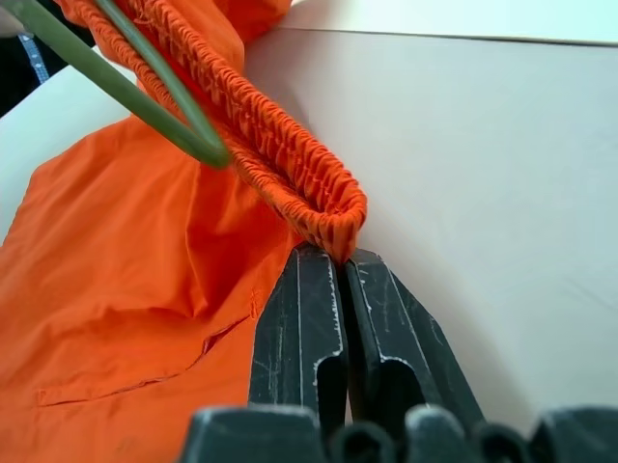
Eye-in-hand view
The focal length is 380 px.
depth reading for the gathered elastic at x=338, y=258 (millimeters) ... 78
point x=223, y=220 distance from lens (millimeters) ... 176
point x=101, y=286 depth from viewpoint (millimeters) ... 209
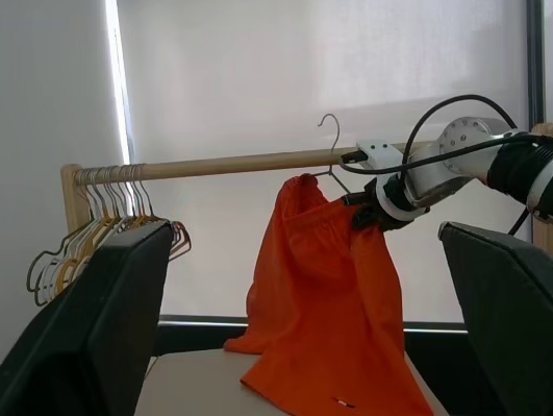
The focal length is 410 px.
depth reading for the rod at x=248, y=162 (millimeters) ... 722
point x=347, y=288 distance from lens (millimeters) ... 590
point x=336, y=404 depth from viewpoint (millimeters) ... 502
